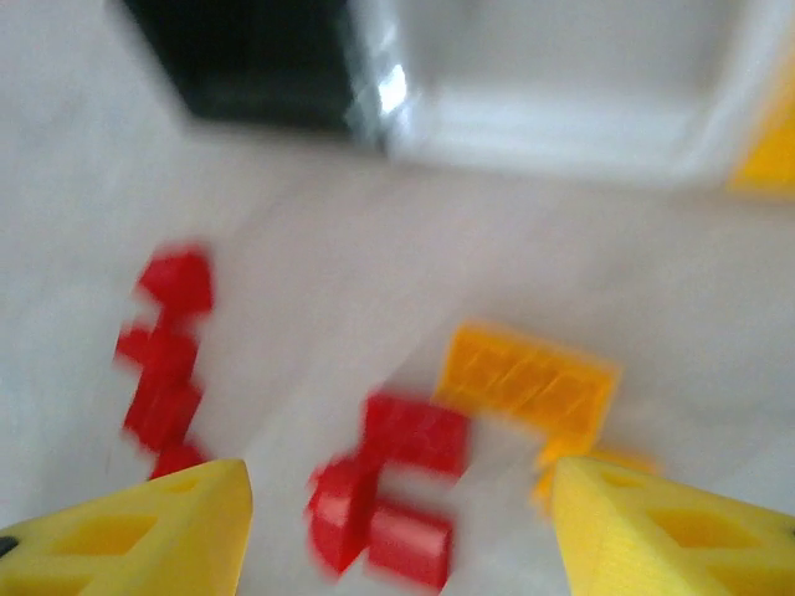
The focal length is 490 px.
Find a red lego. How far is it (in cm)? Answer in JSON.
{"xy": [410, 546], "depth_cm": 22.3}
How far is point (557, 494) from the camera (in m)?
0.091
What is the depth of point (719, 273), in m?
0.184
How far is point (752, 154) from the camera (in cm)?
14.2
